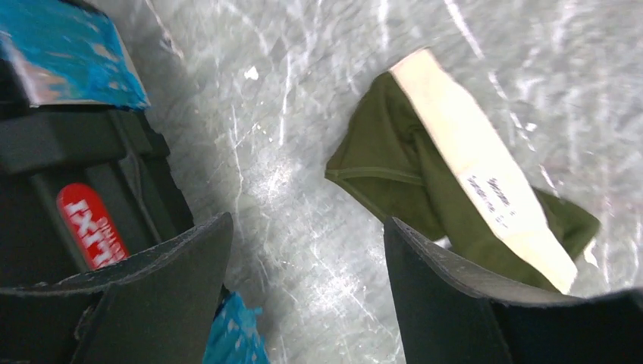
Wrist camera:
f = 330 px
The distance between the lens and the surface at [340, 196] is 0.314 meters.
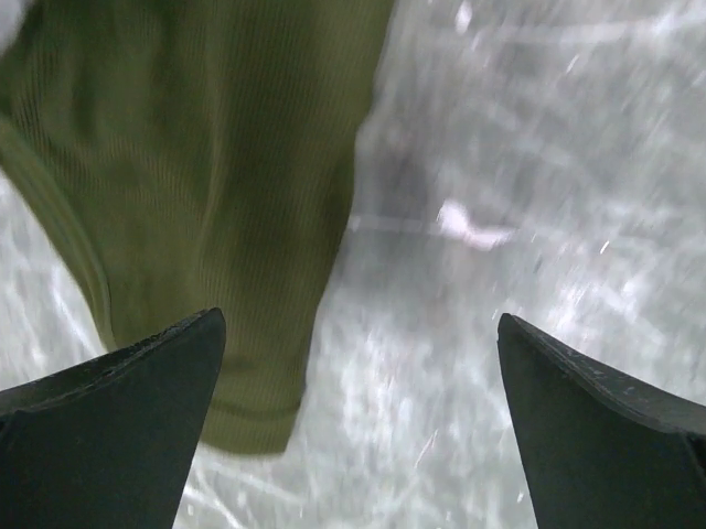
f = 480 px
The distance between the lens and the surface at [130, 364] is 0.100 meters.
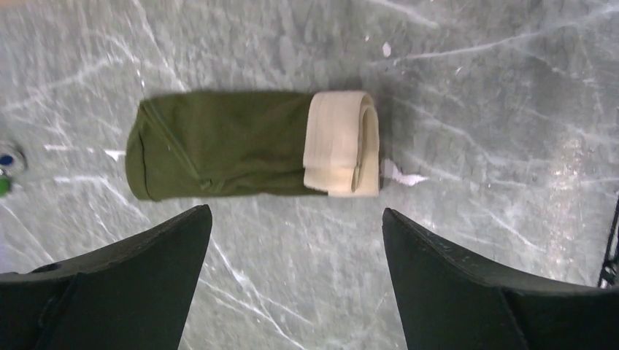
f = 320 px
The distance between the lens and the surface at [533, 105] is 0.182 meters.
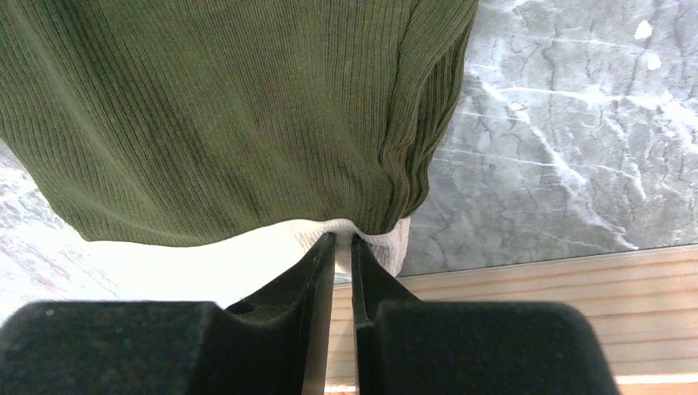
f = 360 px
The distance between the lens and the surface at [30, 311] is 0.033 meters.
